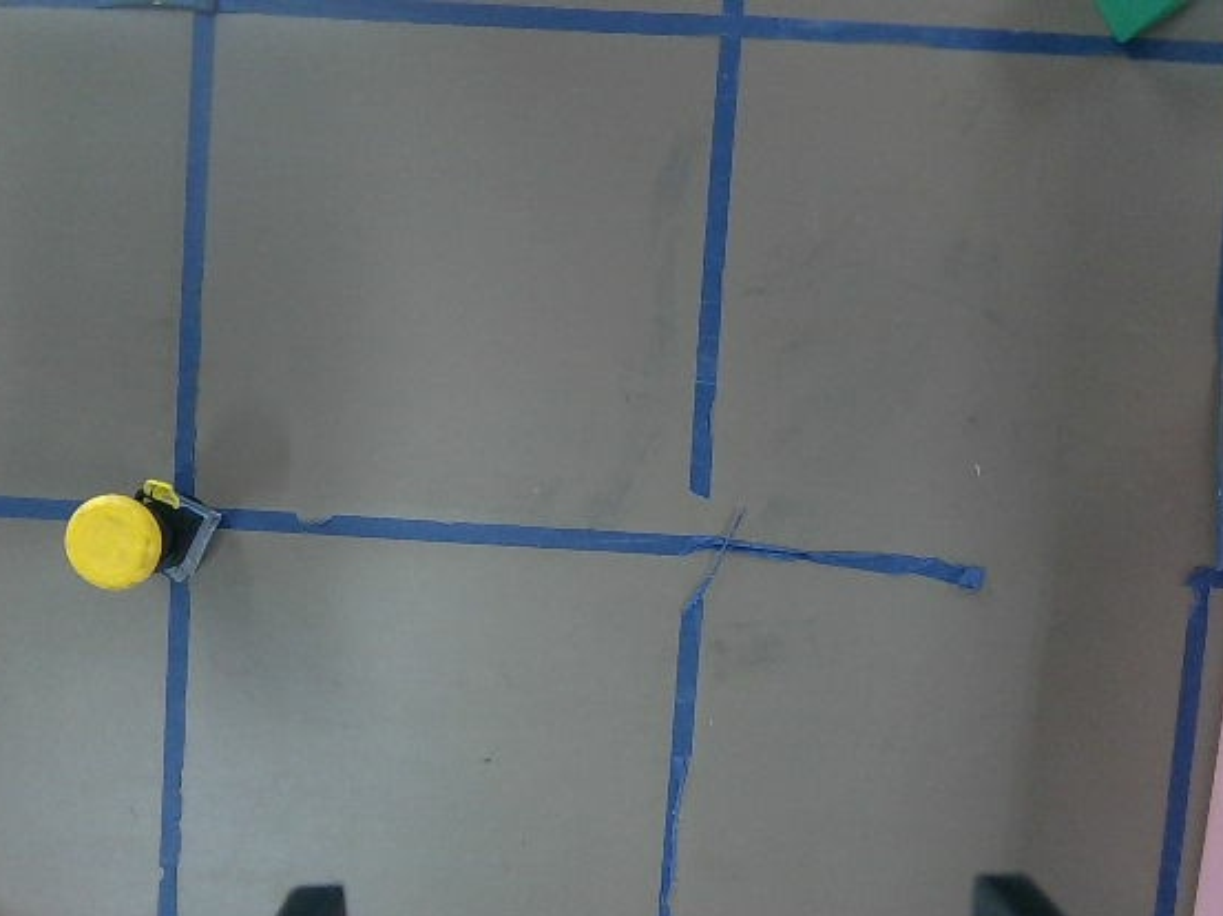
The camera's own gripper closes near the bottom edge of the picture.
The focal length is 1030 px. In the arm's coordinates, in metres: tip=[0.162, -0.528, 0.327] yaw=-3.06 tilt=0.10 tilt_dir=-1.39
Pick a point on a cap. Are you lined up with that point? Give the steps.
Cap: pixel (113, 532)
Spot straight below the gripper: (617, 653)
Error right in the picture ~ -0.202 m
Error up in the picture ~ 0.062 m
Picture right, in the arm's axes = (cos(yaw), sin(yaw)) = (cos(-3.06), sin(-3.06)) = (-0.997, -0.082)
Picture up, in the arm's axes = (-sin(yaw), cos(yaw)) = (0.082, -0.997)
Move = error right * picture right + error up * picture up = -0.202 * (-0.997, -0.082) + 0.062 * (0.082, -0.997) = (0.206, -0.045) m
New position = tip + move = (0.162, -0.528) + (0.206, -0.045) = (0.368, -0.573) m
Length of the move = sqrt(0.206**2 + (-0.045)**2) = 0.211 m
Lined up (within 0.02 m)? 0.211 >= 0.02, so no
